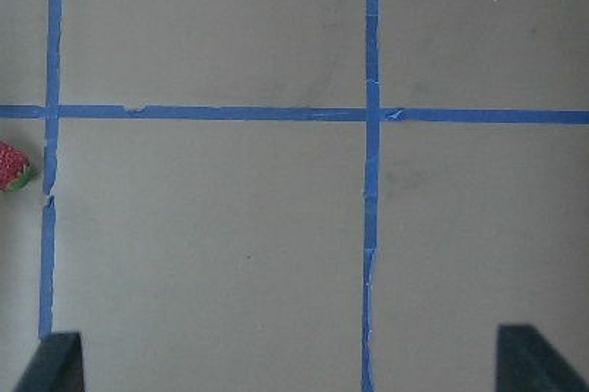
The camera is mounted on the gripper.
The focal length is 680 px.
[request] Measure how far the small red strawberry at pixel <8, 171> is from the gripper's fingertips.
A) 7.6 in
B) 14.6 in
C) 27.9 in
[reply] B
